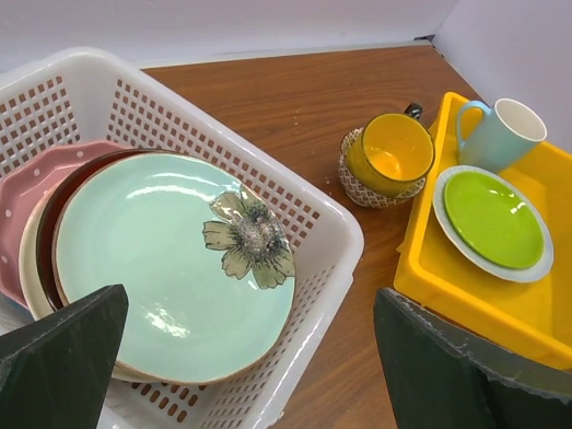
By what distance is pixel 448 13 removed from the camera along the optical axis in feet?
2.982

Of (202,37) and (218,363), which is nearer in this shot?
(218,363)

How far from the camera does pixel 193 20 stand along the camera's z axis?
60.8 cm

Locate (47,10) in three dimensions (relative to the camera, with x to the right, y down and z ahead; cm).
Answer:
(-28.3, -24.2, 49.7)

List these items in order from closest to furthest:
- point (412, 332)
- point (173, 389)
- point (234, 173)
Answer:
point (412, 332)
point (173, 389)
point (234, 173)

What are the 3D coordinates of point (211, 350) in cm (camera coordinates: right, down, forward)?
(-5.5, 10.0, 30.9)

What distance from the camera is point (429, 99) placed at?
0.769m

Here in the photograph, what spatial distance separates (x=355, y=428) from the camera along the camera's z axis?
39.5 cm

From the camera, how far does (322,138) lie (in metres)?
0.616

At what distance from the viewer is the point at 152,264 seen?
33.8 centimetres

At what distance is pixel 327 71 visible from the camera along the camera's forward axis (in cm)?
71.7

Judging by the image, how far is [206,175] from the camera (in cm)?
39.2

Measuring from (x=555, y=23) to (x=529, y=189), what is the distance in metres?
0.308

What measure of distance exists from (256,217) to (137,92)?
17.7 centimetres

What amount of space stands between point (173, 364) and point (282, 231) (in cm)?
16.0

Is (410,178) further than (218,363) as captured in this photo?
Yes

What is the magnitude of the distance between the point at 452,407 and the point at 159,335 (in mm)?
257

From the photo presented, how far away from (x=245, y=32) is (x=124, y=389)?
0.548 m

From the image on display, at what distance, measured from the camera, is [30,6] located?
0.483 m

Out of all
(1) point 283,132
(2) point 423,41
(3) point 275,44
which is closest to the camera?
(1) point 283,132

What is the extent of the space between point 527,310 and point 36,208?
56.7 cm

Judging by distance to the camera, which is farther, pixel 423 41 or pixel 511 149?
pixel 423 41

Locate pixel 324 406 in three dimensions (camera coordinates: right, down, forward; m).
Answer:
(0.036, 0.181, 0.398)
